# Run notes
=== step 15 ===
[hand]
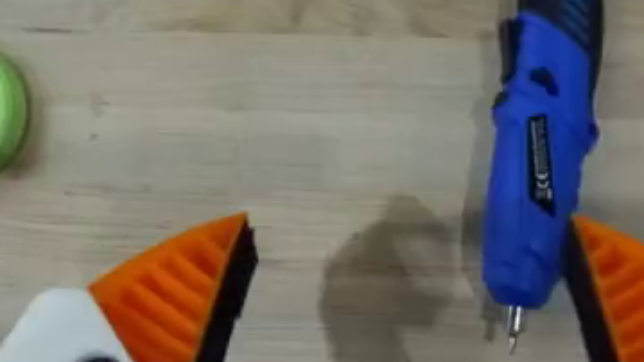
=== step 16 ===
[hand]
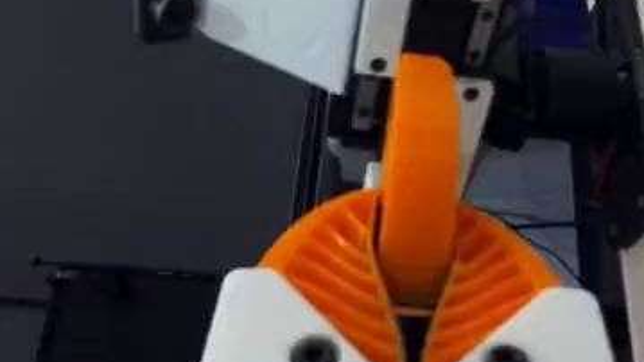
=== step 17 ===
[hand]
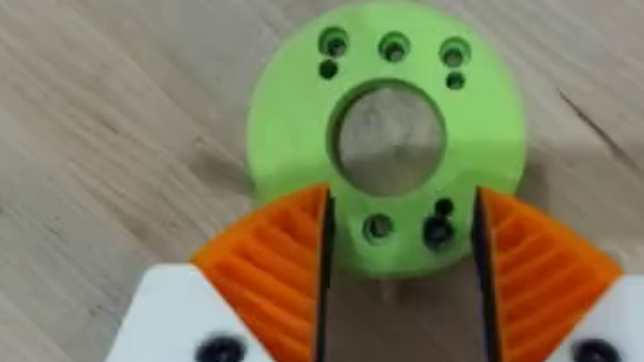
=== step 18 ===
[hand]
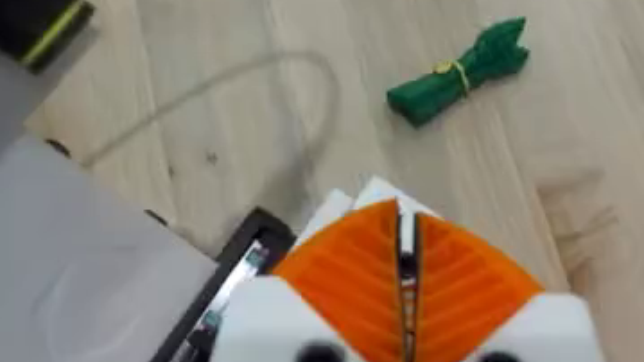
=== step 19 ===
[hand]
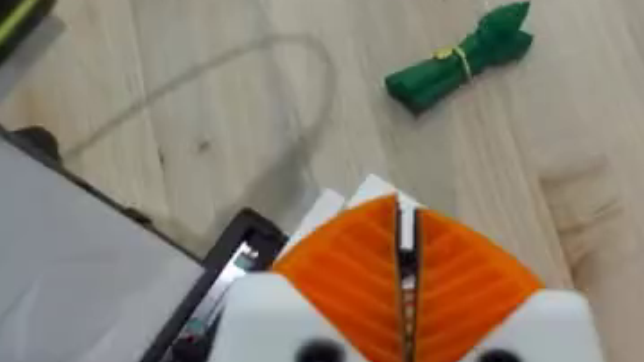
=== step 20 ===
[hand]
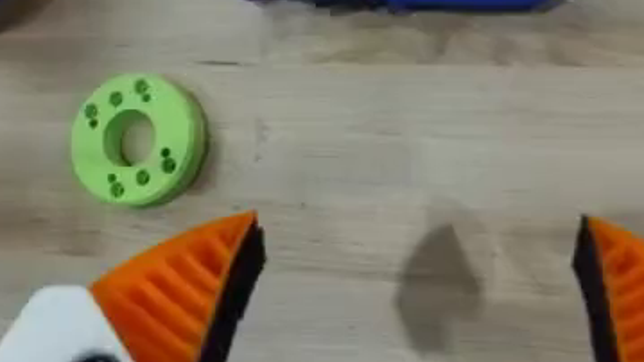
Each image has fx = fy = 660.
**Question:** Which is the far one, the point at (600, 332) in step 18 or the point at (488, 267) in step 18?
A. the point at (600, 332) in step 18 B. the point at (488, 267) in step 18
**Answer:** A

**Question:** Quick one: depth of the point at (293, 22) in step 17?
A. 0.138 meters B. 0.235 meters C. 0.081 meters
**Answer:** B

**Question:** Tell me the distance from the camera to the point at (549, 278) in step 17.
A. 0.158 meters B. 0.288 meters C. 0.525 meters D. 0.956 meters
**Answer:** A

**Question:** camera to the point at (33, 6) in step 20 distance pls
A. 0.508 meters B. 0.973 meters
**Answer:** A

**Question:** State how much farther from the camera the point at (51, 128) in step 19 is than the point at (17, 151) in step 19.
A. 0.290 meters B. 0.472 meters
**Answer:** A

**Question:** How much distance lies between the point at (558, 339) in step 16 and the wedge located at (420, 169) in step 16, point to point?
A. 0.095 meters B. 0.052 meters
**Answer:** B

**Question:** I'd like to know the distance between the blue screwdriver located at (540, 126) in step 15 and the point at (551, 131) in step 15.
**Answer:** 0.006 meters

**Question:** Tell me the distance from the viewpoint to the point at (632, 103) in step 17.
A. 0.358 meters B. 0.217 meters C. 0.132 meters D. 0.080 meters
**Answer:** B

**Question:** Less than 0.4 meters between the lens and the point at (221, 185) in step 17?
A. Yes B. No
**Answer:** A

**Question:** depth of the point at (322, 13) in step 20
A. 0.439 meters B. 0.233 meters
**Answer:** A

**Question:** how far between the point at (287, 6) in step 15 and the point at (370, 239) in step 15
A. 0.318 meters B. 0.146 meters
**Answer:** B

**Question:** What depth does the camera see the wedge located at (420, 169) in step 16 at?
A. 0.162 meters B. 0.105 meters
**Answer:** A

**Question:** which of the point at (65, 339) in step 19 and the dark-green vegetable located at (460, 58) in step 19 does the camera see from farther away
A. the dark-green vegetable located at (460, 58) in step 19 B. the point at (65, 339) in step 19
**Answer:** A

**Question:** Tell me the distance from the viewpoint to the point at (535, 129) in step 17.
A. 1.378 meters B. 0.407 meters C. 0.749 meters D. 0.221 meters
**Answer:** D

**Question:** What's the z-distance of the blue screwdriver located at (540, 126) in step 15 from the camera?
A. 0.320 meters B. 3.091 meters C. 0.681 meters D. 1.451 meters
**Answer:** A

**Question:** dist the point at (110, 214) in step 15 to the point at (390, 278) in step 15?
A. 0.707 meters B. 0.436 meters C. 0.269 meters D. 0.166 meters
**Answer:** D

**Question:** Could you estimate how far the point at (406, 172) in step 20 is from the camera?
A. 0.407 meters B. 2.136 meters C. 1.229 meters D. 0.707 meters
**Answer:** A

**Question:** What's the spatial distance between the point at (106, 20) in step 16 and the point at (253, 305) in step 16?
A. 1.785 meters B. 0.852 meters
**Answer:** A

